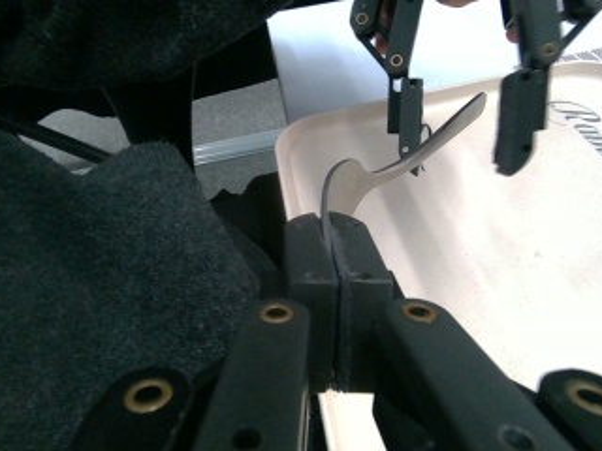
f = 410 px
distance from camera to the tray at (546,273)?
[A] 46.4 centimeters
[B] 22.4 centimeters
B
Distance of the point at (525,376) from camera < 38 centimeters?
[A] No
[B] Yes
B
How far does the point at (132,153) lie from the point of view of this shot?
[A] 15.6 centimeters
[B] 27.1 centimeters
B
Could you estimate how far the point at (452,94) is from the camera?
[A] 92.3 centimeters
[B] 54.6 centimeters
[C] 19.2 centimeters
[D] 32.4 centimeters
D
